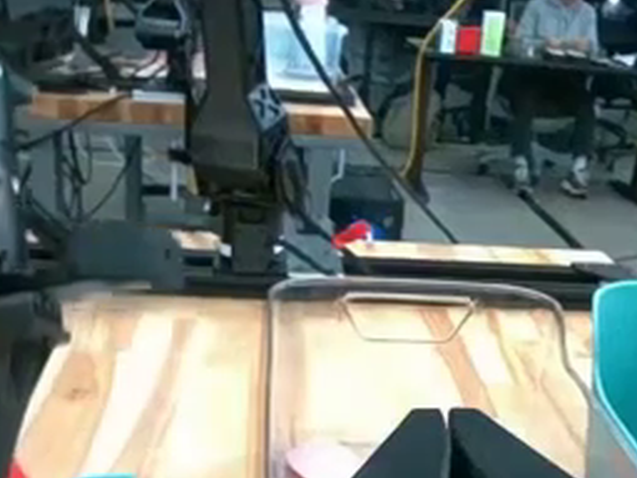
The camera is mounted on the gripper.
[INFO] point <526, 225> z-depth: 11.3 ft
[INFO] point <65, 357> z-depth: 2.0 ft
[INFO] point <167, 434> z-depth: 1.7 ft
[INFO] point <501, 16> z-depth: 11.6 ft
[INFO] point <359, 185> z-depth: 9.0 ft
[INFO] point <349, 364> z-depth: 2.0 ft
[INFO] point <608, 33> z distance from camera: 13.4 ft
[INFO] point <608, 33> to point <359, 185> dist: 6.8 ft
